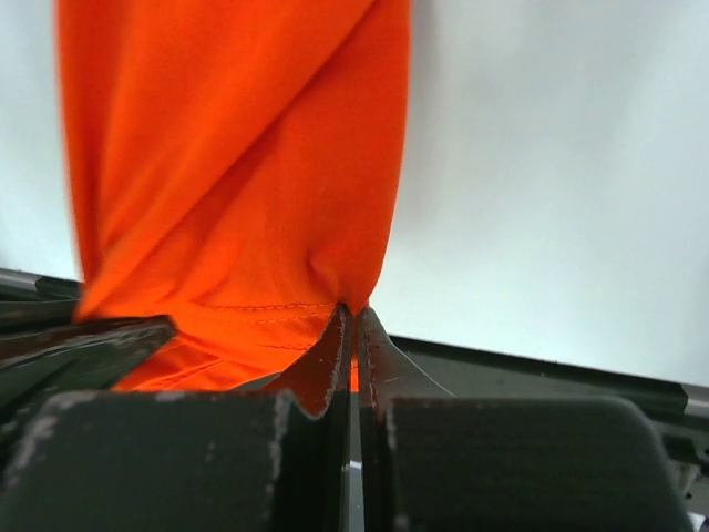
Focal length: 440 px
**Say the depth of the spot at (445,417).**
It's 3.5 centimeters away.

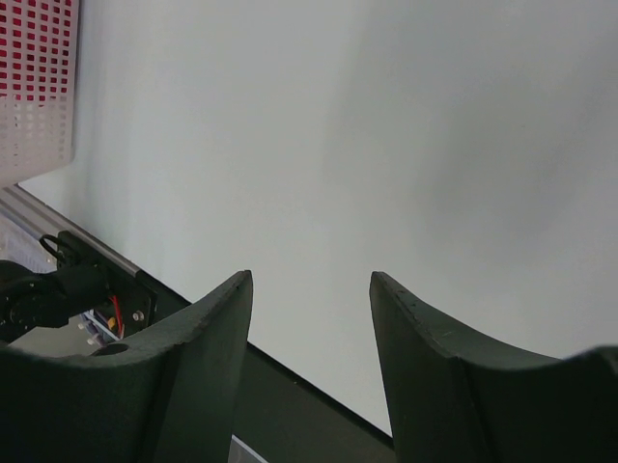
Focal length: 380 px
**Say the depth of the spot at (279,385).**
It's 40.2 centimeters away.

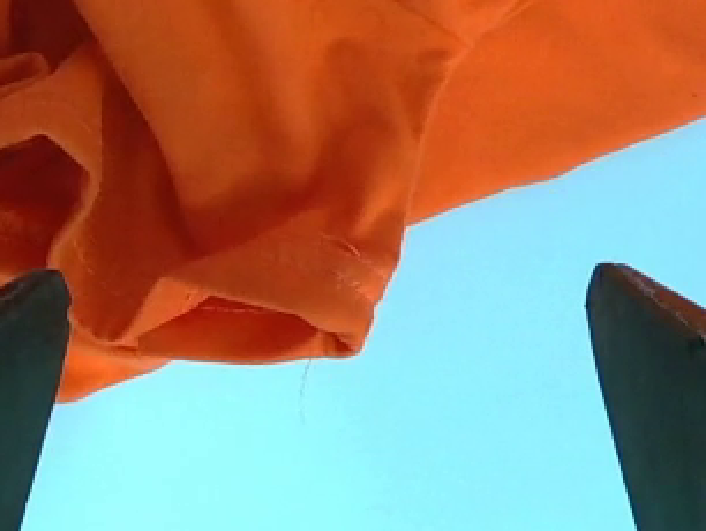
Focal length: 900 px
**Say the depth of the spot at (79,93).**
It's 16.8 centimeters away.

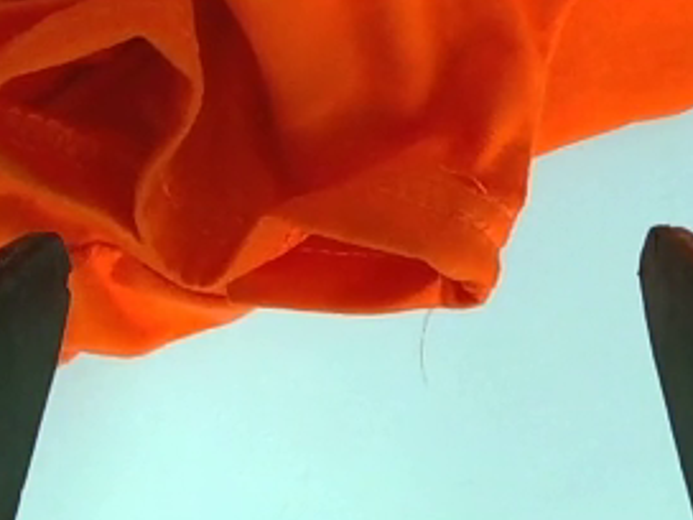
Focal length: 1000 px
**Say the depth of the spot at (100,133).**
It's 17.0 centimeters away.

